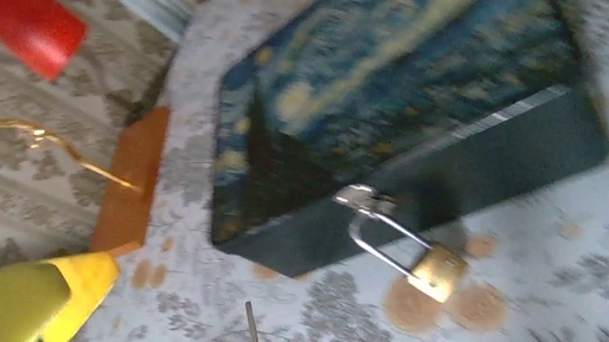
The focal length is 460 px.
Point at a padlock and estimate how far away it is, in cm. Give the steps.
Pixel: (437, 273)
Edge pixels: (339, 192), (455, 288)
Span in the image = sqrt((455 - 339)^2 + (288 - 192)^2) = 151 px
Real span: about 9.3 cm
Distance = focal length * real span / span in the image = 460 * 9.3 / 151 = 28.3 cm
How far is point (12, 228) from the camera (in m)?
0.674
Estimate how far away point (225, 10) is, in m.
0.665
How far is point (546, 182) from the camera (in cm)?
26.3
